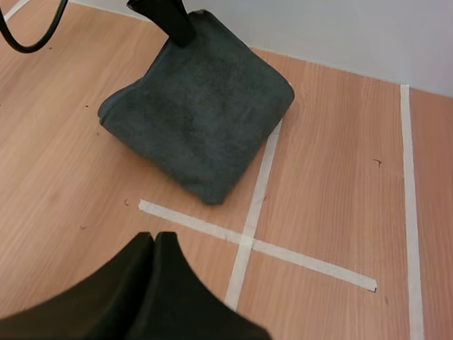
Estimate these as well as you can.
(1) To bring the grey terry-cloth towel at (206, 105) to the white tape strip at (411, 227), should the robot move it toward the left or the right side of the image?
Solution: Right
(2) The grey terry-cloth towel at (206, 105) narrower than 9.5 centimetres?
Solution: No
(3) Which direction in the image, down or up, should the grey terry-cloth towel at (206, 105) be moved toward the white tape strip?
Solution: Down
